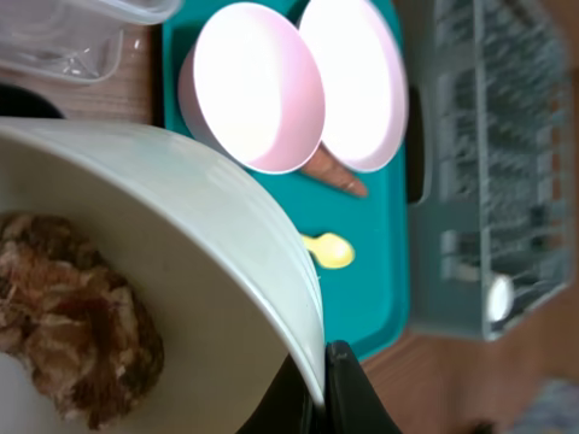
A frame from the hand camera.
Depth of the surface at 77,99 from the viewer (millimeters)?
around 245 millimeters
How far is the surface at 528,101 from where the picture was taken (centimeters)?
around 75.1 centimeters
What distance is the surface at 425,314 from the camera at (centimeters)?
around 48.2 centimeters
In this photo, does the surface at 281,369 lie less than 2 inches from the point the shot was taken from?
no
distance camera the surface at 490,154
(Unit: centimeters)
around 64.5 centimeters
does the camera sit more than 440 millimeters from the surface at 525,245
yes
